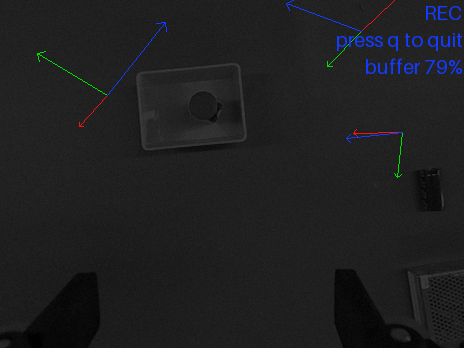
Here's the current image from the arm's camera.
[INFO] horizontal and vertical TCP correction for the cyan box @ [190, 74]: left: 66 millimetres and up: 104 millimetres
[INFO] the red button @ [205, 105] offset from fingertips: left: 42 millimetres, up: 61 millimetres and forward: 375 millimetres
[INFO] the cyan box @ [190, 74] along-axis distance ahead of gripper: 418 millimetres
